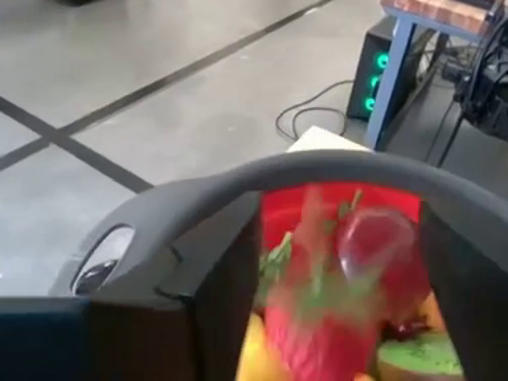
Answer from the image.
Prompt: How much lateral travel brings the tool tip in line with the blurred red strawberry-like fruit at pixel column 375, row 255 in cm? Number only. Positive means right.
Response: 1.6

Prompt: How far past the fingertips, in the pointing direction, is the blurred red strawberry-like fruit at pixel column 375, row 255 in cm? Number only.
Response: 4.1

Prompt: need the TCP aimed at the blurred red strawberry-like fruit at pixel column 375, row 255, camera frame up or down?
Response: down

